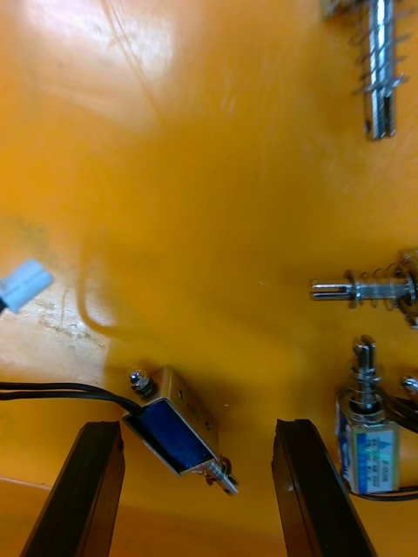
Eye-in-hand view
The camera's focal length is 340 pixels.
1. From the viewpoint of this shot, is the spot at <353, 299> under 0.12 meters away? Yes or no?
Yes
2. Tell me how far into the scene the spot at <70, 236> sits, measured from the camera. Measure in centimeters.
8.5 centimeters
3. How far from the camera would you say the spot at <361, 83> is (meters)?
0.070 meters
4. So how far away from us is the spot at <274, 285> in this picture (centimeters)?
9.0 centimeters
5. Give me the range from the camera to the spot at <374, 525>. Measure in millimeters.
133 millimeters
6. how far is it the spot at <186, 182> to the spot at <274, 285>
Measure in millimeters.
35 millimeters
